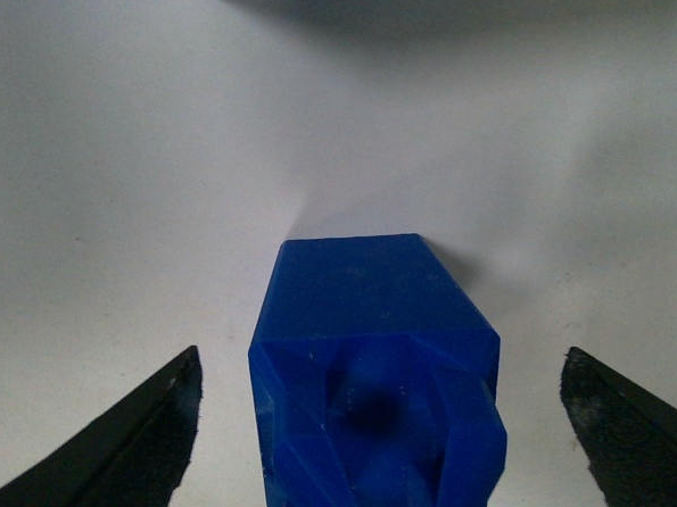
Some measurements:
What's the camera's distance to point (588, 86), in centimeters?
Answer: Roughly 13.7 cm.
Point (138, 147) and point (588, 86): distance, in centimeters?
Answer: Estimated: 13.6 cm.
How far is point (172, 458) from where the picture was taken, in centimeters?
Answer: I'd say 8.3 cm.
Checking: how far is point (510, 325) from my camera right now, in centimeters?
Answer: About 15.8 cm from the camera.
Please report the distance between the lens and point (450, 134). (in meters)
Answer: I'd estimate 0.137 m.
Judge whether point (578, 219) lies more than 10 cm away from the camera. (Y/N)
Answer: Y.
